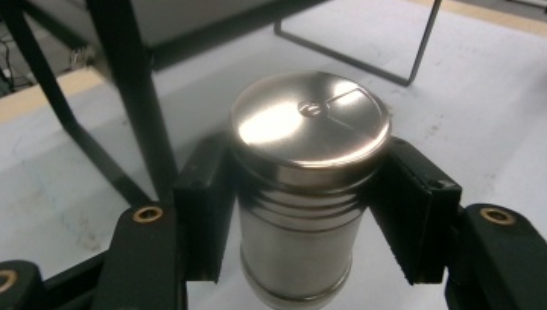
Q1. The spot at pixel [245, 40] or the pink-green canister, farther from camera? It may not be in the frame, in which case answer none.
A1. none

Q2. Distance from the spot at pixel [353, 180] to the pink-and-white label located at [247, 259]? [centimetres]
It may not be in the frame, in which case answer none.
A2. none

Q3. Find the shiny steel canister and give the pixel. It may not be in the frame, in which case answer none.
A3. [304, 192]

Q4. How far off is the spot at pixel [459, 224] from whoever took this picture? [centimetres]
A4. 7.1 centimetres

Q5. Is the spot at pixel [395, 230] set back farther from the camera than the spot at pixel [543, 6]? Reply YES or NO.
A5. NO

